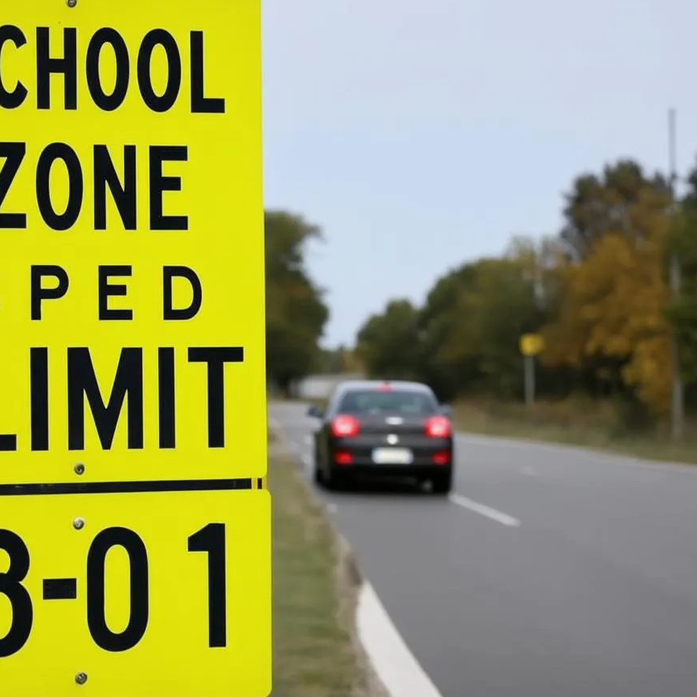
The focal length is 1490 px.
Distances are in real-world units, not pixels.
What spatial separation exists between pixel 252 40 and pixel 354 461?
55.9ft

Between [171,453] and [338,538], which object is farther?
[338,538]

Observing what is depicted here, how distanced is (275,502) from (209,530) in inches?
580

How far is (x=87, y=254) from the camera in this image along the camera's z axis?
2372 mm

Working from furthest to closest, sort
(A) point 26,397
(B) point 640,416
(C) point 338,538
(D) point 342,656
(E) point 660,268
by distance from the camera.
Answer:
(E) point 660,268, (B) point 640,416, (C) point 338,538, (D) point 342,656, (A) point 26,397

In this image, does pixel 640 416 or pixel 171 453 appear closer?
pixel 171 453

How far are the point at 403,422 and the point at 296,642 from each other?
11936 millimetres

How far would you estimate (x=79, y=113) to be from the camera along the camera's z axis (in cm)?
241

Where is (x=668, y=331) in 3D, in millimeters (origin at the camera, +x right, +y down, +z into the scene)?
(10029, -528, 46933)

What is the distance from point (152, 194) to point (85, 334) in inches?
9.8

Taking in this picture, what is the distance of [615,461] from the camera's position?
29.4 m

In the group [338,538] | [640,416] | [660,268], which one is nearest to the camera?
[338,538]

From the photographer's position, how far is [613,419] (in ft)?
143

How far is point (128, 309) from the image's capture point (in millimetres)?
2362

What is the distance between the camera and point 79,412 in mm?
2352

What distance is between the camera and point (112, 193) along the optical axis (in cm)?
240

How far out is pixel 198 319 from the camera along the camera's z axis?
237cm

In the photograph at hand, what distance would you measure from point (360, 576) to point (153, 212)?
864cm

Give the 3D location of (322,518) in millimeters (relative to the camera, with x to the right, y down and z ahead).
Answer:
(-255, 1687, 14765)

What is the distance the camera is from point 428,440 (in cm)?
1935

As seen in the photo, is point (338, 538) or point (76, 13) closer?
point (76, 13)

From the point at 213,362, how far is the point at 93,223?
293 millimetres

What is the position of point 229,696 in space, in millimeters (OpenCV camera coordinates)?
(-190, 556, 2380)
